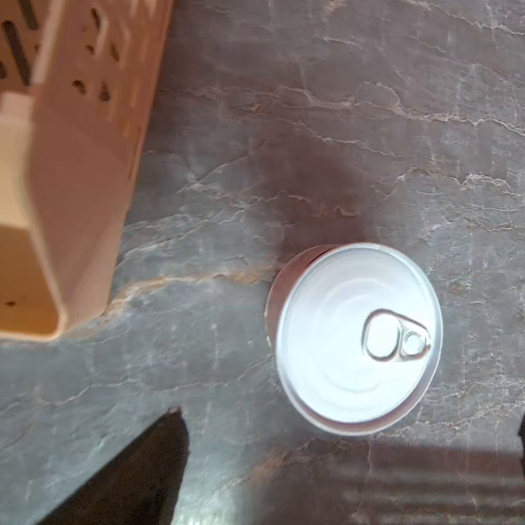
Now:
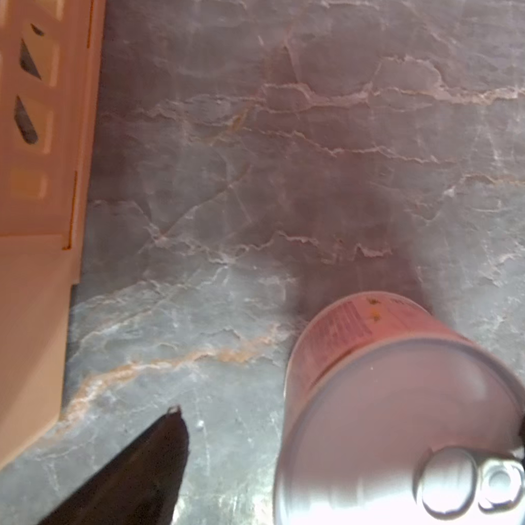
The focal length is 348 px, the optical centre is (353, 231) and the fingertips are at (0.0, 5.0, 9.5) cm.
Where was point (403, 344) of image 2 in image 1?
[363, 249]
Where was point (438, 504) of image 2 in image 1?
[376, 351]
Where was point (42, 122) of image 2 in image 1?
[132, 84]
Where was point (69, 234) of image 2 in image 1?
[132, 169]
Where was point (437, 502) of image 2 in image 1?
[375, 350]
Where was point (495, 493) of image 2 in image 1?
[411, 347]
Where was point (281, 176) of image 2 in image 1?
[287, 151]
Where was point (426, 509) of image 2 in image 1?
[368, 353]
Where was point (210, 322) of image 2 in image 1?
[227, 250]
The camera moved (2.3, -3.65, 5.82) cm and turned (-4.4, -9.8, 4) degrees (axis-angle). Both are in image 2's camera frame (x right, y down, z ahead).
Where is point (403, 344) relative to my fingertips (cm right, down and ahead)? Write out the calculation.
Match in image 1: (363, 249)
Lens distortion: small
With the camera's turn undone = (363, 249) rotated by (4.4, 9.8, -4) degrees = (424, 219)
Parallax in y = 219 - 344 = -125 px
Pixels from centre = 219 - 231 = -12 px
Depth = (focal length * move down - pixels from centre * move ahead) / parallax = (348 * (-3.65) - (-12) * 5.82) / (-125) = (-1270.2 - (-69.84)) / (-125) = -1200.36 / (-125) = 9.6 cm
Right of the camera: about 1.4 cm
Down from the camera: about 2.9 cm
Offset = (right, down, depth) - fingertips = (1.4, 2.9, 9.6) - (0.0, 5.0, 9.5) = (1.4, -2.1, 0.1) cm
Between the fingers? no
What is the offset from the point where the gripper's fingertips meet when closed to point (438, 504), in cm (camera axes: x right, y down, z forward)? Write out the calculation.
Match in image 1: (376, 351)
Lens distortion: small
With the camera's turn undone = (376, 351) rotated by (4.4, 9.8, -4) degrees = (443, 321)
Parallax in y = 321 - 504 = -183 px
Pixels from centre = 321 - 231 = 90 px
Depth = (focal length * move down - pixels from centre * move ahead) / parallax = (348 * (-3.65) - 90 * 5.82) / (-183) = (-1270.2 - 523.8) / (-183) = -1794 / (-183) = 9.8 cm
Right of the camera: about 2.4 cm
Down from the camera: about 7.2 cm
Offset = (right, down, depth) - fingertips = (2.4, 7.2, 9.8) - (0.0, 5.0, 9.5) = (2.4, 2.2, 0.3) cm
Between the fingers? no
